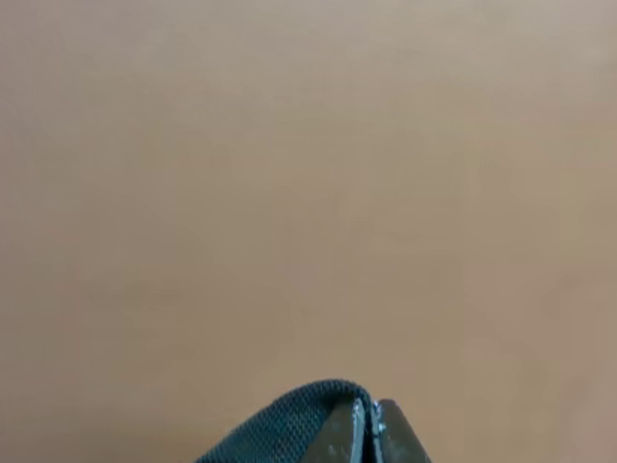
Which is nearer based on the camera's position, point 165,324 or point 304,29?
point 304,29

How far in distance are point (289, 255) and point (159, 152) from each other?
0.113 metres

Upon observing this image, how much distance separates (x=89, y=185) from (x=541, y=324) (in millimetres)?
380

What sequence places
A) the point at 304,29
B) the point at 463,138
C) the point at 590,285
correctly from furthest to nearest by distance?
the point at 590,285, the point at 463,138, the point at 304,29

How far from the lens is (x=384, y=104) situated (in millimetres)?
328

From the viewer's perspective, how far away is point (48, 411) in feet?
1.352

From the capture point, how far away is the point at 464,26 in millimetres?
314

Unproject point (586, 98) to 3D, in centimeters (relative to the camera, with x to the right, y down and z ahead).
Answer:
(20.5, -9.9, 33.9)

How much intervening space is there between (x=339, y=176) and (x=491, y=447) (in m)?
0.338

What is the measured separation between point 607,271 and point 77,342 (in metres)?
0.441

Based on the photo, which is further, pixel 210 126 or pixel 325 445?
pixel 210 126

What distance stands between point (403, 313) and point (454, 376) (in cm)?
9.3

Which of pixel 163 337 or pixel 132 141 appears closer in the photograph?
pixel 132 141

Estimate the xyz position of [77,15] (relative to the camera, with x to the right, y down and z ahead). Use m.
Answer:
(-0.131, -0.123, 0.299)

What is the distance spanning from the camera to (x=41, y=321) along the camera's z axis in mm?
376

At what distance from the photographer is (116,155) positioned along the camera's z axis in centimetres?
33.0

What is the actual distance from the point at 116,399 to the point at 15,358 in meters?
0.078

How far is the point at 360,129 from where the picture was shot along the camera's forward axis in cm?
33.3

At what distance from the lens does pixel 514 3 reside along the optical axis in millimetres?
311

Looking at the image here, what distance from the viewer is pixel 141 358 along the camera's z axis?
1.299 ft

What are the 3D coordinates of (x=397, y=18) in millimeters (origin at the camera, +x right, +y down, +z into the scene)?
(58, -136, 310)

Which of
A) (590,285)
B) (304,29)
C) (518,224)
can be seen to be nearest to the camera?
(304,29)

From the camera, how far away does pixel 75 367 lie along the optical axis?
396mm
